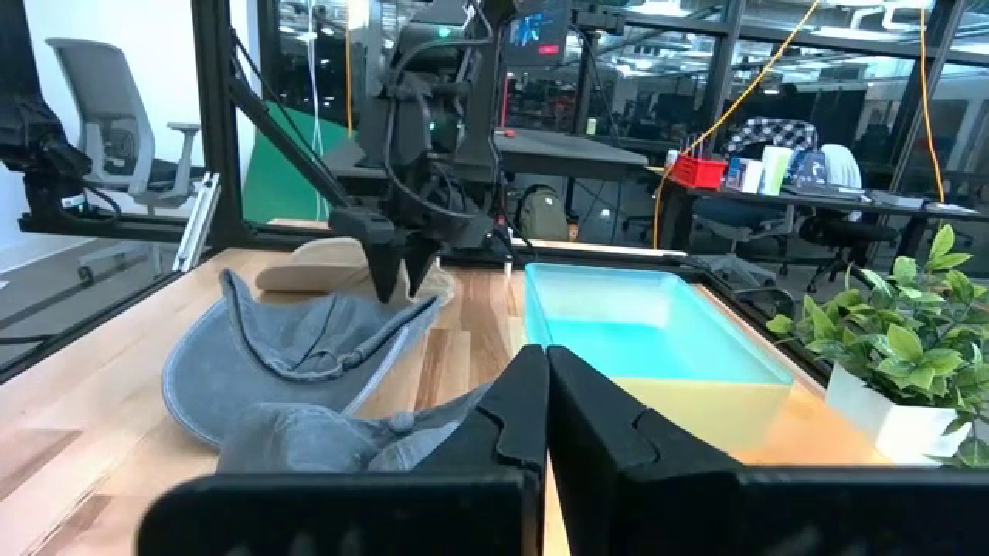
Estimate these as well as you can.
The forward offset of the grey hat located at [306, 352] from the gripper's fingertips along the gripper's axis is 293 millimetres.
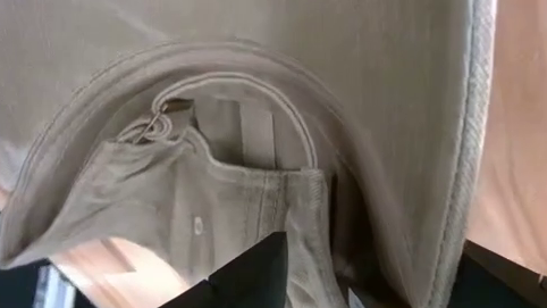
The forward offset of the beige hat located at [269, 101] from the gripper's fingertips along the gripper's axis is 40 millimetres.
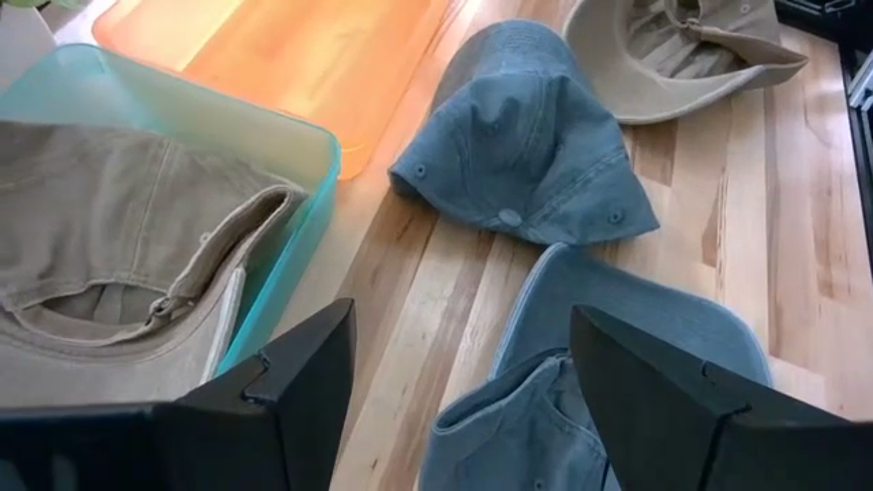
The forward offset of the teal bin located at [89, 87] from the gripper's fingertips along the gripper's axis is 207 millimetres.
